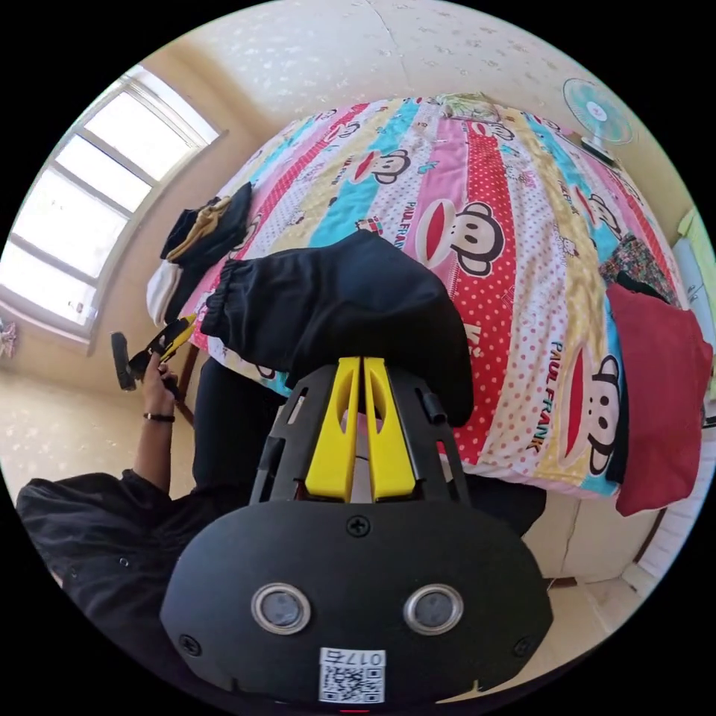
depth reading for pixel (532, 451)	22.5 centimetres
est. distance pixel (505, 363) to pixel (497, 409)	6.8 centimetres
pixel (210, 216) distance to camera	51.2 centimetres
